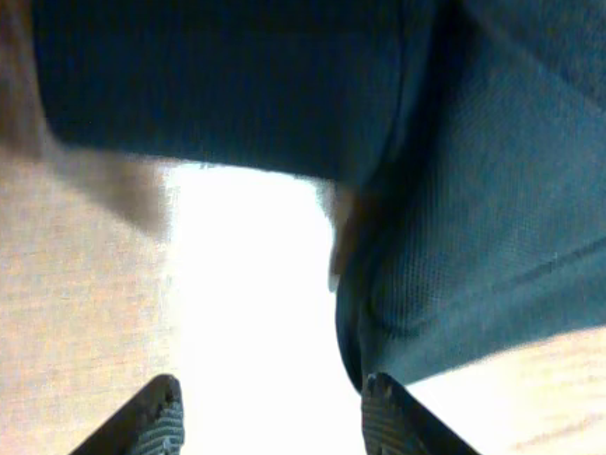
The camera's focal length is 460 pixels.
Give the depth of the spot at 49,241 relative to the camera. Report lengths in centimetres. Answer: 10.8 centimetres
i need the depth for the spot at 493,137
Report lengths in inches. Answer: 4.2 inches
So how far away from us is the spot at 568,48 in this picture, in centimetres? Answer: 9.8 centimetres
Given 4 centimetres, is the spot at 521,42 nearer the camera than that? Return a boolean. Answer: false
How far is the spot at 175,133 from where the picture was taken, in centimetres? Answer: 9.8 centimetres
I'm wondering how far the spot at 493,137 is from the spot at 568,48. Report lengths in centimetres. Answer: 2.2 centimetres
